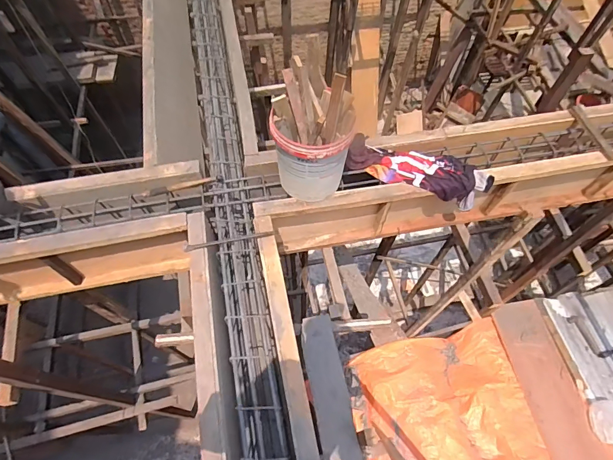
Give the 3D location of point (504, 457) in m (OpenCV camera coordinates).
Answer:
(1.208, 1.390, 2.285)

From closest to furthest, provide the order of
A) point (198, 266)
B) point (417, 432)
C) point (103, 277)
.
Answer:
point (198, 266) < point (103, 277) < point (417, 432)

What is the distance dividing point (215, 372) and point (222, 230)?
2.151 ft

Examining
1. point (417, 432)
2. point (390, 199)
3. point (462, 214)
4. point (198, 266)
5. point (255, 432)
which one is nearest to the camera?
point (255, 432)

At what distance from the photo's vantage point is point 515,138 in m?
1.834

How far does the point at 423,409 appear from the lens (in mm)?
2446

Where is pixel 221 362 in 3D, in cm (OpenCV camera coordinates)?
(-30.0, 46.7, 131.7)

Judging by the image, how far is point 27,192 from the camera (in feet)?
5.102

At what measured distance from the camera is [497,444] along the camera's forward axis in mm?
2328

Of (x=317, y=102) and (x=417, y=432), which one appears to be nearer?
(x=317, y=102)

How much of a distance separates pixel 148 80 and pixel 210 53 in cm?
58.7

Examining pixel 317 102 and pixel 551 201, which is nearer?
pixel 317 102

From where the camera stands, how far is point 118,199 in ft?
5.379

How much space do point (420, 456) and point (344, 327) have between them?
49.63 inches

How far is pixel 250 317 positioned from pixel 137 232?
0.601 metres

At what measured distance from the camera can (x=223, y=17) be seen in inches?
88.98

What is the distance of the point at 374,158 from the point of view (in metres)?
1.697

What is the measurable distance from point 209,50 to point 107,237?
4.605ft

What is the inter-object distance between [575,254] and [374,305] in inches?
52.87

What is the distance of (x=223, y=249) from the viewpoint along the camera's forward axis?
1553 mm

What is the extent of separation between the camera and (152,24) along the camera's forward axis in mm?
2038

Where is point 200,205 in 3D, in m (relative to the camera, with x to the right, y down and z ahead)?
(-0.473, -0.109, 1.674)

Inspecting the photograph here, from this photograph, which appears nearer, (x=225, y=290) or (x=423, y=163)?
(x=225, y=290)
